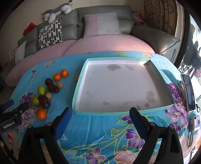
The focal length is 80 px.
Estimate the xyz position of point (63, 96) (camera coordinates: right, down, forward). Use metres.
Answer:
(-0.121, 0.033, 0.235)

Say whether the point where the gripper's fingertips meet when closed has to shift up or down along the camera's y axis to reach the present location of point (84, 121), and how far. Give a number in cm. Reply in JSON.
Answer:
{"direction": "down", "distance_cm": 5.2}

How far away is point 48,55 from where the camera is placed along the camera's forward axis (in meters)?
0.520

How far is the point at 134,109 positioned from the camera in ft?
0.312

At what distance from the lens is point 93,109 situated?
0.657ft

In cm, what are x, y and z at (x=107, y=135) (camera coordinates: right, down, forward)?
(1.7, 11.2, 15.3)

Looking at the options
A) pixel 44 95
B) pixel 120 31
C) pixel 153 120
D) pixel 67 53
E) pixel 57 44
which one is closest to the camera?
pixel 153 120

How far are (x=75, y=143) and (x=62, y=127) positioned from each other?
4.36 inches

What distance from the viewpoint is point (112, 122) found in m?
0.173

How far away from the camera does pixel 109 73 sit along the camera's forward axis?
28.7 centimetres

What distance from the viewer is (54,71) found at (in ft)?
1.102

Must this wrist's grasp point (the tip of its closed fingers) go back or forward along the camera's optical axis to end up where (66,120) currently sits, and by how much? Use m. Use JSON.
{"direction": "back", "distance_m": 0.043}

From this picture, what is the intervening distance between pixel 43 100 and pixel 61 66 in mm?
218

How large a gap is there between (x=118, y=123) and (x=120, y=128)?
0.015 m

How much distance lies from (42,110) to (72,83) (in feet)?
0.483

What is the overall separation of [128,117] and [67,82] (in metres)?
0.245

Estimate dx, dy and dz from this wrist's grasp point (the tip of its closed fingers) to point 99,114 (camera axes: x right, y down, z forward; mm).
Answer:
(-3, 28, 45)

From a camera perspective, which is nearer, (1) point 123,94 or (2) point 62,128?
(2) point 62,128

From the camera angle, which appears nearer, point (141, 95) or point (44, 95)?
point (141, 95)

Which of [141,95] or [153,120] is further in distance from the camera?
[141,95]

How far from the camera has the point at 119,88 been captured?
0.238 meters

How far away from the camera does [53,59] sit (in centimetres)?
43.2

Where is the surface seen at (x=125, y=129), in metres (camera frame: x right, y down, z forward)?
(0.059, 0.101, 0.157)

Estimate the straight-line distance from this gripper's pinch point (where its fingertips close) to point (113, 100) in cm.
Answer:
9.0

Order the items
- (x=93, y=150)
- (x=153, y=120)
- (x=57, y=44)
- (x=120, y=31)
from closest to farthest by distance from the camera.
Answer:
1. (x=93, y=150)
2. (x=153, y=120)
3. (x=120, y=31)
4. (x=57, y=44)

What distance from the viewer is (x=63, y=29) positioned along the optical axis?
739 mm

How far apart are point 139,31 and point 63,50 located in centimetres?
83.1
